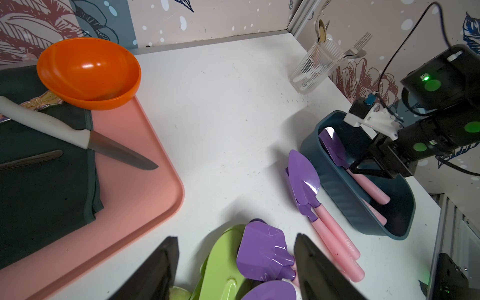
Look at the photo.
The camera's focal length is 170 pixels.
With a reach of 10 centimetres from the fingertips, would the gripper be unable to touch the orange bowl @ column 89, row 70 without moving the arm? yes
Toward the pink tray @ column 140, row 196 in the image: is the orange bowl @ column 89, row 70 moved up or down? down
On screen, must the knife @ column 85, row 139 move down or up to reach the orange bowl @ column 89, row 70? up
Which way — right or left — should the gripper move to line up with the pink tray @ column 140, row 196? left
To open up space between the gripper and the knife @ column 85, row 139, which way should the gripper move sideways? right
